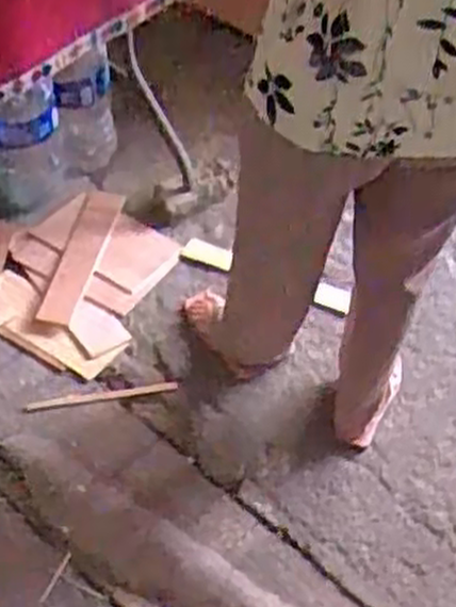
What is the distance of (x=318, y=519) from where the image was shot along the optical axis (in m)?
1.519

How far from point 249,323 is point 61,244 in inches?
17.58

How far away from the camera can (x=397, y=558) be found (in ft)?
4.848

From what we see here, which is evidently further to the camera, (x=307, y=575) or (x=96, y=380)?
(x=96, y=380)

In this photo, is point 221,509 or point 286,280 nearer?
point 221,509

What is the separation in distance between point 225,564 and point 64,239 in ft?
2.658

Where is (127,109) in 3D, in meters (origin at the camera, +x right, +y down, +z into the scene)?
(-0.230, -0.432, 2.037)

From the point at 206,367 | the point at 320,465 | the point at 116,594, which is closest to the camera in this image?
the point at 116,594

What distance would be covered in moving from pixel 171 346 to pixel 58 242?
13.40 inches

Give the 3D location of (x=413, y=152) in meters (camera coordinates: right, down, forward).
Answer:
(0.236, -0.187, 1.149)

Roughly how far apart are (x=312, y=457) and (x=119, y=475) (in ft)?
1.197

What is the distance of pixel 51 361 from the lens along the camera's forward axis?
1769 mm

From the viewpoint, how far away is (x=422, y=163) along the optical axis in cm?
121.4

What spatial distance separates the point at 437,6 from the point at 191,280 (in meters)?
0.947

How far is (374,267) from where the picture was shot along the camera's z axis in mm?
1404

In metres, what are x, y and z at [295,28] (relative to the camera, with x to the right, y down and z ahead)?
(0.079, -0.319, 1.084)

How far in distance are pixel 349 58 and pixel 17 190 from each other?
0.995 meters

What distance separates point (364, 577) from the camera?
1438mm

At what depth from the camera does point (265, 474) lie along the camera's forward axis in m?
1.596

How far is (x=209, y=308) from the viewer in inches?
70.24

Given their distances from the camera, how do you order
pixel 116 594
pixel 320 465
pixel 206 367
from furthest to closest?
pixel 206 367 → pixel 320 465 → pixel 116 594

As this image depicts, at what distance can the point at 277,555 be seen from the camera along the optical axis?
1.464 metres

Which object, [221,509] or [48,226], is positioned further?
[48,226]
